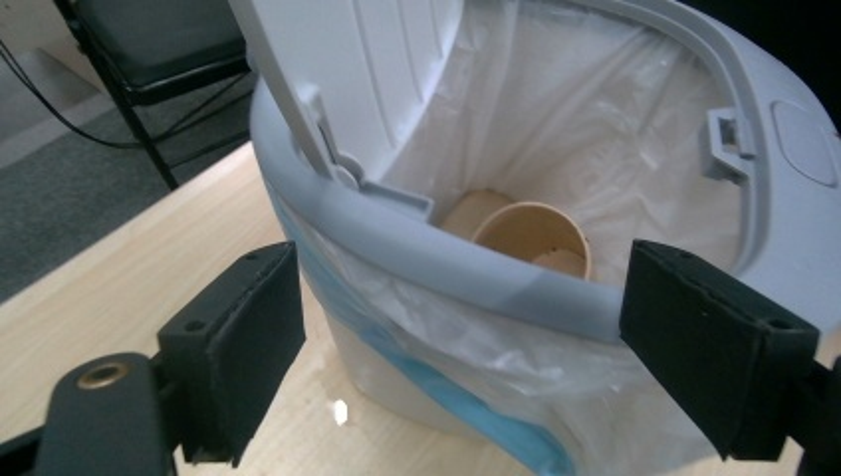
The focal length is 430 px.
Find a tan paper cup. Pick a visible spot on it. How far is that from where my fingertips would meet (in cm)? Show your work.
Where the fingertips would meet: pixel (457, 266), depth ≈ 11.4 cm
Tan paper cup: pixel (530, 233), depth ≈ 29.1 cm
Forward = object depth − fingertip depth = 29.1 − 11.4 = 17.7 cm
Right of the fingertips ≈ 6.4 cm
Down from the fingertips ≈ -1.1 cm
Distance = √(forward² + right² + down²) = √(17.7² + 6.4² + (-1.1)²) = 18.9 cm
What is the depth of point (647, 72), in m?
0.227
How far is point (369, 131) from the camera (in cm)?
15.0
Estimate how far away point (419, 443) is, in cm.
31.5
